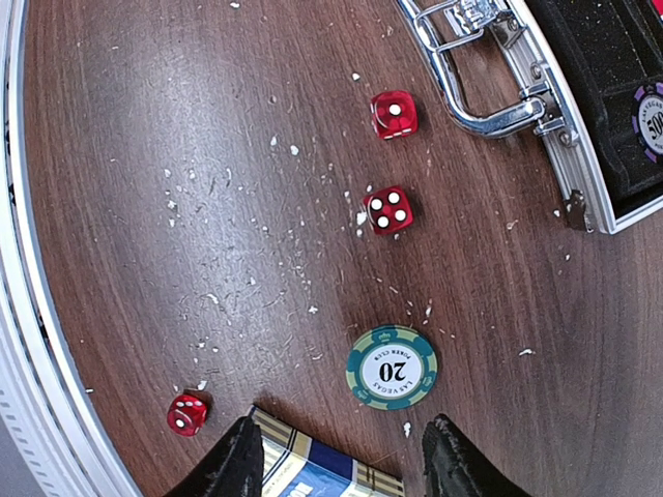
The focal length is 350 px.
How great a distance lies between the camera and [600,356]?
144 millimetres

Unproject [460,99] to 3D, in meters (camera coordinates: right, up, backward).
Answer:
(0.050, 0.059, -0.128)

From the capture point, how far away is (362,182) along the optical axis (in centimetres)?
14.4

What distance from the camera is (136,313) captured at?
0.156 meters

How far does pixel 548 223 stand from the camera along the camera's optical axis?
0.140 meters

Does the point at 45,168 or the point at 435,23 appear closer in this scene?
the point at 435,23

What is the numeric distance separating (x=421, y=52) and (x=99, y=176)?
168mm

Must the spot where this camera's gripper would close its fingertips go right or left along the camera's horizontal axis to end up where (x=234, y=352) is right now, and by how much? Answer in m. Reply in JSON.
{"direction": "left", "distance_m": 0.049}

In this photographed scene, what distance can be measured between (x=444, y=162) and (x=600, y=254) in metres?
0.093

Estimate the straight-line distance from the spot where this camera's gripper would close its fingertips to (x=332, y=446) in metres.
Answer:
0.080

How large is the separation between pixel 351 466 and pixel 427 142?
0.510 feet

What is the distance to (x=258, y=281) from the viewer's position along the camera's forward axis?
0.494ft

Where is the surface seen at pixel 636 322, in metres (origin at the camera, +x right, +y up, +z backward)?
(0.165, -0.042, -0.141)

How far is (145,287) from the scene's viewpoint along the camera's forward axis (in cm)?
15.5

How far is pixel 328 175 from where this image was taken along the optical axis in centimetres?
14.4

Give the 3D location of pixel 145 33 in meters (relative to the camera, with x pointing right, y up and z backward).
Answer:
(-0.100, 0.111, -0.142)

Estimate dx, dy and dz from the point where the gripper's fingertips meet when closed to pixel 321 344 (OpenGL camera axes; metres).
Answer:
(-0.008, 0.011, -0.060)

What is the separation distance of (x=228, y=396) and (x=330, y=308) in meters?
0.070

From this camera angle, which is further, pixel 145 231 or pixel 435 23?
pixel 145 231

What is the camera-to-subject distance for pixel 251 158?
14.5cm

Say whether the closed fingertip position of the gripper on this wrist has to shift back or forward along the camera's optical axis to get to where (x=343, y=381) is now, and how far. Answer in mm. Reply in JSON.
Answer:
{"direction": "forward", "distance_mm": 61}

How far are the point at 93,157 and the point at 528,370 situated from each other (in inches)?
9.68

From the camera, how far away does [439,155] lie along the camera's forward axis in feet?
0.461

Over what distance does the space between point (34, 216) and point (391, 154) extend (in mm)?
205
